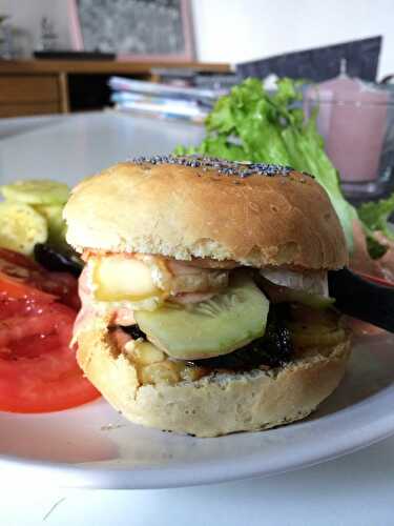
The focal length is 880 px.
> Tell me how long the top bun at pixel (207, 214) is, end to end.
0.093 m
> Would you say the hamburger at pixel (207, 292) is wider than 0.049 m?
yes
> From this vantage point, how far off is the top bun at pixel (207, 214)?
0.296 m
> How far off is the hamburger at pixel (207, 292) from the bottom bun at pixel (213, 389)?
0.033 m
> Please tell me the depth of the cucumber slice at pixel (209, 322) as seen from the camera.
0.296 m
